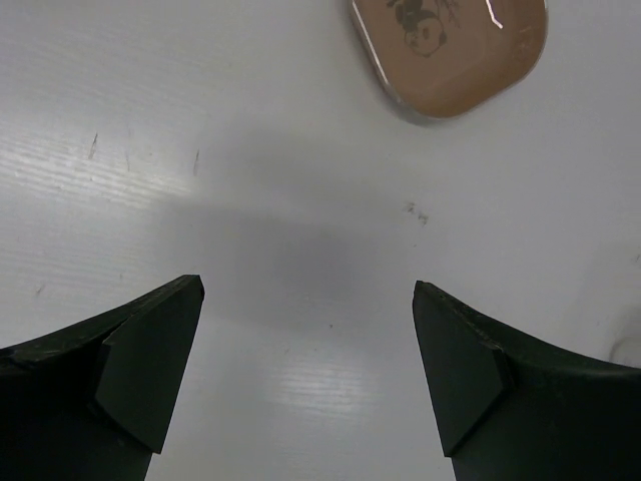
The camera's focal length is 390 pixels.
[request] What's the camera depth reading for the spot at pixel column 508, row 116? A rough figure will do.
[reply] 334 mm.
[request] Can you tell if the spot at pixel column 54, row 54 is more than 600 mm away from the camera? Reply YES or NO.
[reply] NO.
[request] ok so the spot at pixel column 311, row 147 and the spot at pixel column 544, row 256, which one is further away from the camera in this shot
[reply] The spot at pixel column 544, row 256.
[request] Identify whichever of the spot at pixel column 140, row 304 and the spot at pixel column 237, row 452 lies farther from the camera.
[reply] The spot at pixel column 237, row 452.
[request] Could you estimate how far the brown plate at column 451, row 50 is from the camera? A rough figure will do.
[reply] 308 mm.
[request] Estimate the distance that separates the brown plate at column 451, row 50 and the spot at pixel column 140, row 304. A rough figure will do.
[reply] 302 mm.
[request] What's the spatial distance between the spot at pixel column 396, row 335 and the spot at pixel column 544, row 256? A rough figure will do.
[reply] 163 mm.
